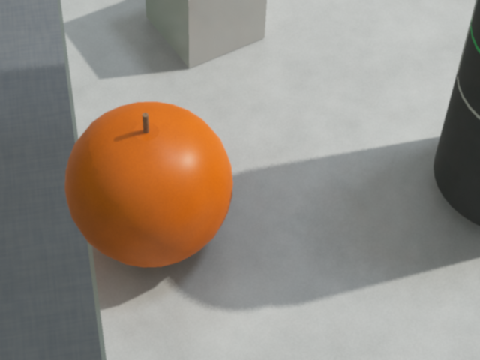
Q: How do the point at (x=130, y=202) and the point at (x=325, y=126) compare, which is closer to the camera?
A: The nearer one is the point at (x=130, y=202).
Q: What is the Euclidean distance between the point at (x=479, y=211) and the point at (x=130, y=219)?
A: My estimate is 16.5 centimetres.
Q: Estimate the distance from the camera to the point at (x=479, y=211).
A: About 47.5 centimetres.
Q: Need the closer of the point at (x=130, y=219) and the point at (x=337, y=158) to the camera.
A: Closer: the point at (x=130, y=219)
Q: Find the distance between the point at (x=103, y=241) and the camera.
A: Its depth is about 43.5 centimetres.
Q: Is it more than 33 centimetres from the camera to the point at (x=160, y=298)?
A: yes
